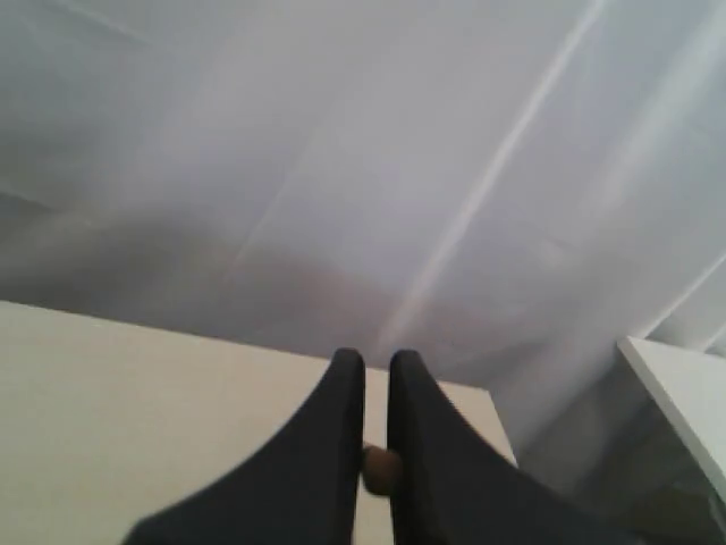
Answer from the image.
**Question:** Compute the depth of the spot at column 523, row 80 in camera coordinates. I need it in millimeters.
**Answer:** 725mm

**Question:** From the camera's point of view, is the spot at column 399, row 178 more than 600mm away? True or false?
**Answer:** true

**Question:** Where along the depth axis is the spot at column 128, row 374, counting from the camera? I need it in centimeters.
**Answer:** 49.3cm

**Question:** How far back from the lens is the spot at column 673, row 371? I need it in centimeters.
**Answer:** 101.5cm

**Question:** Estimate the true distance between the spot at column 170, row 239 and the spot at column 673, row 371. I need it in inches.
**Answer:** 35.1in

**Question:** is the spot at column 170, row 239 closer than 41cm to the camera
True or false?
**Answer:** false

